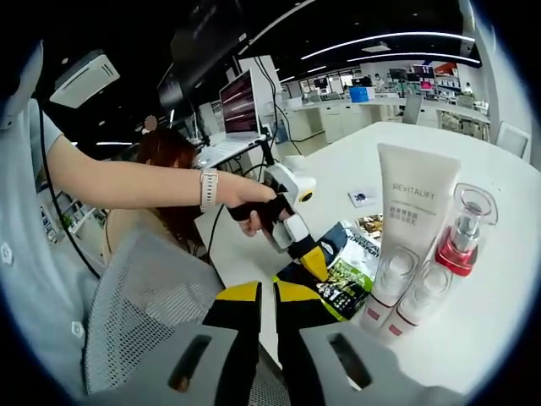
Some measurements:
The small white card located at [365, 197] appears at a camera distance of 34 cm.
Taking depth into account, the laptop located at [241, 105] and the small white card located at [365, 197] are 51 cm apart.
Behind the white Revitalift tube located at [408, 222], at a greater camera distance, sits point [239, 235], by 28 cm.
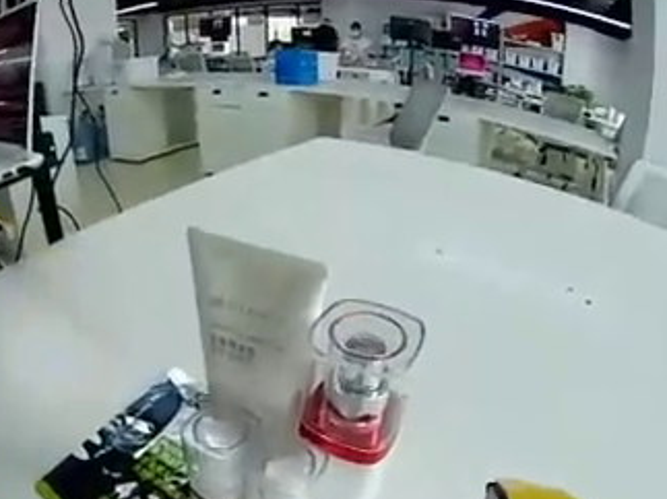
The monitor located at [3, 75] appears at a camera distance of 48 cm.
Taking depth into account, the tall white tube located at [248, 322] and point [467, 149] are 223 cm apart.
Behind point [352, 157], at a greater camera distance, sits point [135, 128], by 216 cm.
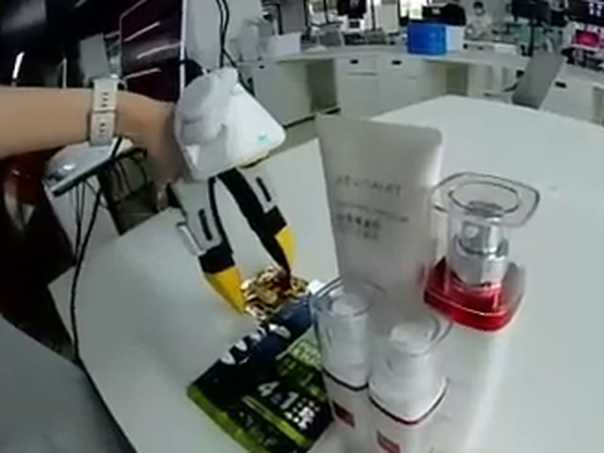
Point [536, 433] appears at a camera distance of 18 cm.
Taking depth into account, point [260, 80] and the pump bottle located at [477, 306] are 375 cm apart.
Behind point [520, 116], at a greater camera distance, sits point [260, 80], by 271 cm.
